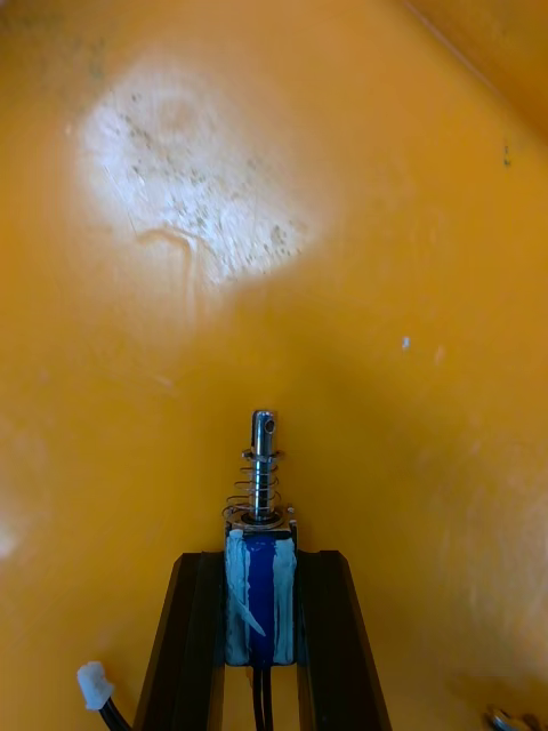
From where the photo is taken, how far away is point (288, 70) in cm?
10.2

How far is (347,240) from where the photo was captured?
103 mm

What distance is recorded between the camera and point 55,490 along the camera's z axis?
0.10m

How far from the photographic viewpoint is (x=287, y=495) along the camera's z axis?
10.4cm

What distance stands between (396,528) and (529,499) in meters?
0.03

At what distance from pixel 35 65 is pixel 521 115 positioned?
112 mm

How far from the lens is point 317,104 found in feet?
0.34

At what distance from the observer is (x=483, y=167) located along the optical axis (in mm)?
102

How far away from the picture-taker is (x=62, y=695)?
107 mm

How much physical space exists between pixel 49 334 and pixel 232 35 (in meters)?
0.08

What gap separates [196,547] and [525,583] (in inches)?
3.04

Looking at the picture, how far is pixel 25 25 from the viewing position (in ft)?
0.34

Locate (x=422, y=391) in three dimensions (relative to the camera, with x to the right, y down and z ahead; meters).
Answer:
(0.037, 0.008, 0.103)

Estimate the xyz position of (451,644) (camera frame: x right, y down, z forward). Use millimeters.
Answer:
(44, 68, 104)

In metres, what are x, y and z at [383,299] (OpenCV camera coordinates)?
(0.027, -0.013, 0.103)

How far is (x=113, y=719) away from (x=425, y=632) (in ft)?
0.25

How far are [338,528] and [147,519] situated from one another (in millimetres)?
45

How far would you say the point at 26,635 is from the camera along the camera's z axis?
0.349 ft
